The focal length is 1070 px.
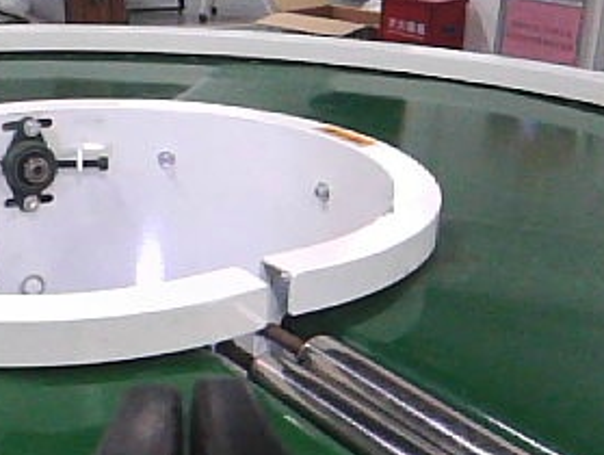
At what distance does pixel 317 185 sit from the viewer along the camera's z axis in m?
1.116

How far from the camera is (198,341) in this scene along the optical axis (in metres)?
0.695

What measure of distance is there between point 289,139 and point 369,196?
167 mm

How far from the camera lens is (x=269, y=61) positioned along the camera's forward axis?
5.609 feet

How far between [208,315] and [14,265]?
54.4 centimetres

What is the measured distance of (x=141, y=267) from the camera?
1.199 m

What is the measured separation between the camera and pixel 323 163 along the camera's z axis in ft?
3.625

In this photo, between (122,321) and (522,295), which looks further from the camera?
(522,295)

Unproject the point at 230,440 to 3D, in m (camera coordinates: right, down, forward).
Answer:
(-0.007, 0.020, 0.101)

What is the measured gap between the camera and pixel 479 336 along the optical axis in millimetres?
775

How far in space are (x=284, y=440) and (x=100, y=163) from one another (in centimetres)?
63.0

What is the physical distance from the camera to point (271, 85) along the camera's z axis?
1.540 m

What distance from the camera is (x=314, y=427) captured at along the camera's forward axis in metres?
0.633

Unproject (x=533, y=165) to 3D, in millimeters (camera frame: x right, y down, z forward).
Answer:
(252, -69, 1207)

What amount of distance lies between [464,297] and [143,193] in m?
0.472

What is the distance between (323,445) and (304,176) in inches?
21.31

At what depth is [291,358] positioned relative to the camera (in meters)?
0.715

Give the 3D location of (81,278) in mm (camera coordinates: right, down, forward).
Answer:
(-252, 59, 1204)

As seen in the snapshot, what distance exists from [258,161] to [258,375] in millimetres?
497
